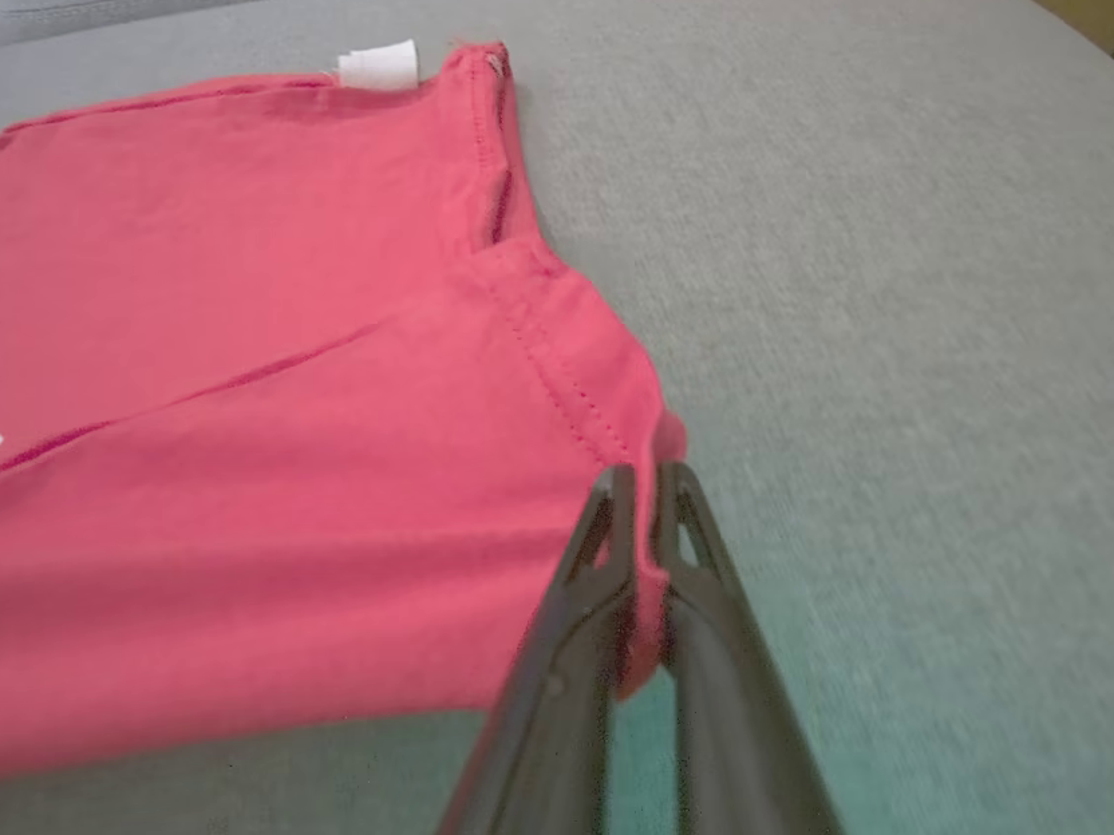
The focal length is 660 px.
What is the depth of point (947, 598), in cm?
14.3
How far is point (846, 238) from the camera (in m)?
0.202
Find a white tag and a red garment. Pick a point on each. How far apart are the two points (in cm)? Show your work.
White tag: at (382, 67), depth ≈ 23.8 cm
Red garment: at (214, 281), depth ≈ 18.2 cm
Difference across the image ≈ 9.4 cm
Depth difference = 23.8 − 18.2 = 5.6 cm
Straight-line distance = √(difference across the image² + depth difference²) = √(9.4² + 5.6²) = 10.9 cm
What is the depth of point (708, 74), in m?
0.254
